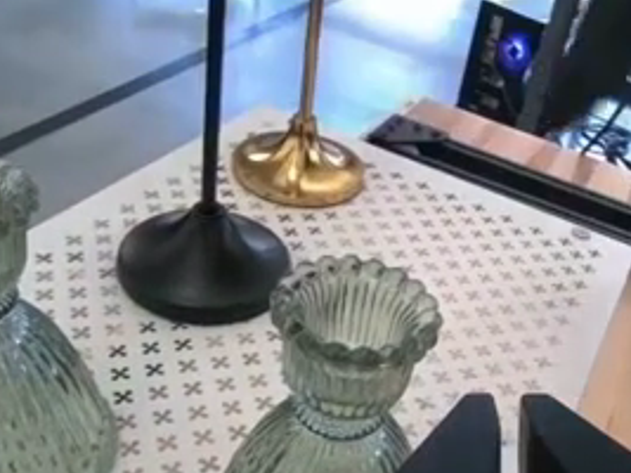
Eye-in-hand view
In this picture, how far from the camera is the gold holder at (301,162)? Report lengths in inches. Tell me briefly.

The gold holder at (301,162) is at a depth of 15.4 inches.

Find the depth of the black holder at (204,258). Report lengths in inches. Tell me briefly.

The range from the camera to the black holder at (204,258) is 12.3 inches.

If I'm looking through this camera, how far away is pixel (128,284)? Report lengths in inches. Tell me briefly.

In camera coordinates, pixel (128,284) has a depth of 12.4 inches.

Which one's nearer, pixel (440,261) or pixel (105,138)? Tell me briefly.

Looking at pixel (440,261) and pixel (105,138), what sits nearer the lens is pixel (440,261).

